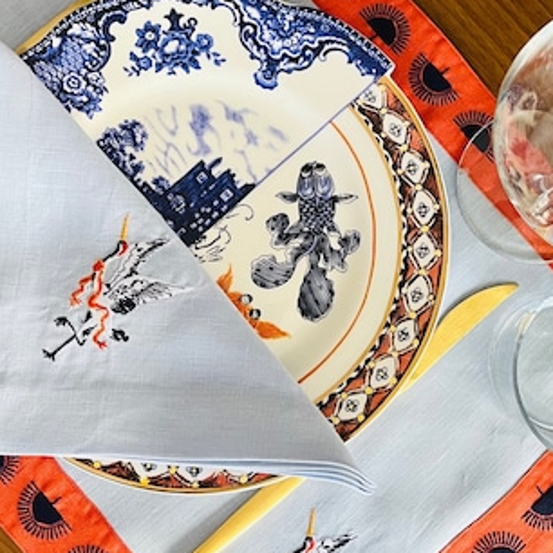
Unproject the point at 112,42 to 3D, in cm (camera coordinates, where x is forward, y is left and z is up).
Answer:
(55, 9, 12)

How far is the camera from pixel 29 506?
22.4 inches

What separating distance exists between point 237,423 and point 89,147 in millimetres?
159

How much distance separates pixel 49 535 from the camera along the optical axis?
567mm

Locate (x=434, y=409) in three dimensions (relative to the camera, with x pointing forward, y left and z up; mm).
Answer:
(576, -90, -75)

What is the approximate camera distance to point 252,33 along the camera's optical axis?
0.56 metres

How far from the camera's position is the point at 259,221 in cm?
57

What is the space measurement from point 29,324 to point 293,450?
146 mm

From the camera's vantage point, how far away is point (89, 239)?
52 cm

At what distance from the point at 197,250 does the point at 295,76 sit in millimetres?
108

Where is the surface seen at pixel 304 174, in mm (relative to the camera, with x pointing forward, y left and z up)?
(574, -16, 57)

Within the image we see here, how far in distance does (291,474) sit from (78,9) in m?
0.27

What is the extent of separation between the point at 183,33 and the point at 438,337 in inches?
8.5

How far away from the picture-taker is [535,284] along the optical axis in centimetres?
59

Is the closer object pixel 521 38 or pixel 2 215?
pixel 2 215

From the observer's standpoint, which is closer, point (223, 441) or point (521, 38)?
point (223, 441)

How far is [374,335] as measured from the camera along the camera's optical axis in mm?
550

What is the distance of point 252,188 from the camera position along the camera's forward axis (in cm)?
57

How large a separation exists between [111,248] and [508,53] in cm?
27

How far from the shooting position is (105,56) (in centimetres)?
55
